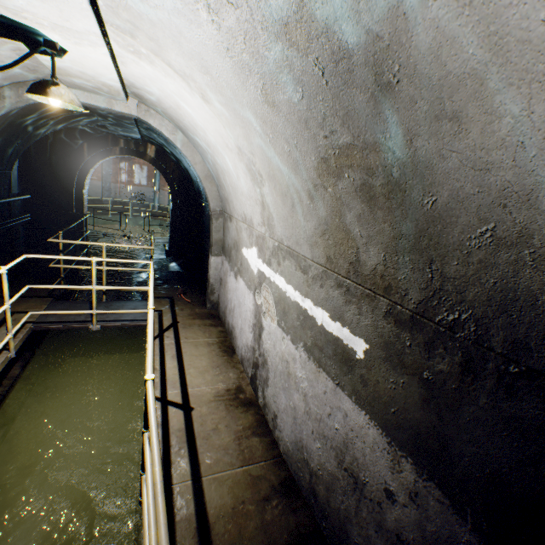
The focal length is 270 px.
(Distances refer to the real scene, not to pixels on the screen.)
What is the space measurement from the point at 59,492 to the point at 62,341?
3.46 m

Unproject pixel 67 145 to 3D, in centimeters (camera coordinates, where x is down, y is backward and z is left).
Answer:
(-443, -948, 713)

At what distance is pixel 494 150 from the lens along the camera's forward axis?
0.91m

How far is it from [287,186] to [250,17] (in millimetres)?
1186

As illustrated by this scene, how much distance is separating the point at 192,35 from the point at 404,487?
3.20m

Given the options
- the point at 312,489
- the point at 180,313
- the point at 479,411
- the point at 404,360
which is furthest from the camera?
the point at 180,313

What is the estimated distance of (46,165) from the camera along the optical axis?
924 cm

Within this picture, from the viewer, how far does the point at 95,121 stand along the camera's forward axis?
7312 millimetres

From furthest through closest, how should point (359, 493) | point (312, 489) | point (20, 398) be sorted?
point (20, 398), point (312, 489), point (359, 493)

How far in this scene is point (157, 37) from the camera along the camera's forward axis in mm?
2111

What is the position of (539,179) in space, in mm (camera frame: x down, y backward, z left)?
(-295, -862, -845)

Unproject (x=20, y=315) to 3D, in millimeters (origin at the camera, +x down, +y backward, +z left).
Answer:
(751, -4758, 4394)

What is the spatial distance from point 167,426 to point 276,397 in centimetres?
130

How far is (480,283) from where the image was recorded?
3.88ft

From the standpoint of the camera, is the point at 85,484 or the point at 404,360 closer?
the point at 404,360

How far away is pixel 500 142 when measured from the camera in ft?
2.91

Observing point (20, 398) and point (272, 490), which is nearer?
point (272, 490)

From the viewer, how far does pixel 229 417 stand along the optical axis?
11.2 feet

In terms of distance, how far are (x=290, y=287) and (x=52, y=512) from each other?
3620 mm

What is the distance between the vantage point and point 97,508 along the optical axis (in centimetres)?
311

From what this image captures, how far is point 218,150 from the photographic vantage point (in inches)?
147

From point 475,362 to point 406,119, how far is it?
3.76 feet

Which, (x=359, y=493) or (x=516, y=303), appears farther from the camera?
(x=359, y=493)
